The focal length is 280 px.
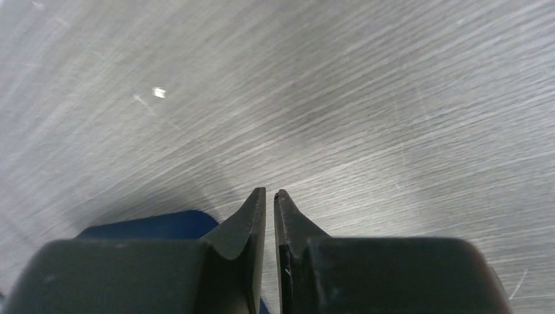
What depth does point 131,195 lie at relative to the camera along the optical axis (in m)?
0.250

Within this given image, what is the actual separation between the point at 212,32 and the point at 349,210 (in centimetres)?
13.9

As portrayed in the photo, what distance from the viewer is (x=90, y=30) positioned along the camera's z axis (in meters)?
0.184

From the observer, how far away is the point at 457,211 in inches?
6.47

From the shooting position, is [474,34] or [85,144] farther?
[85,144]

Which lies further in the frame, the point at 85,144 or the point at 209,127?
the point at 85,144

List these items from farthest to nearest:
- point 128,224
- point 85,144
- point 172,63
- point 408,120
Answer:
point 128,224, point 85,144, point 172,63, point 408,120

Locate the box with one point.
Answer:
(150, 226)

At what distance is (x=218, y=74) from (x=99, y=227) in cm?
21.8

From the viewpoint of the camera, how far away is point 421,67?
13.6 cm

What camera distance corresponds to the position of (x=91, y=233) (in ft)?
0.918

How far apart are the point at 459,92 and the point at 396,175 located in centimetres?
5.4

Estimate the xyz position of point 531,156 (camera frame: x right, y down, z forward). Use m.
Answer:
(0.128, -0.002, 0.140)

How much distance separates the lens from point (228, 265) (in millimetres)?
47

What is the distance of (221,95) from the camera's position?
0.177 m

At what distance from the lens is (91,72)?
0.200 meters

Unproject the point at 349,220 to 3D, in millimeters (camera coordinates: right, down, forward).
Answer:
(51, 40, 190)

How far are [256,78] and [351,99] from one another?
2.16 inches
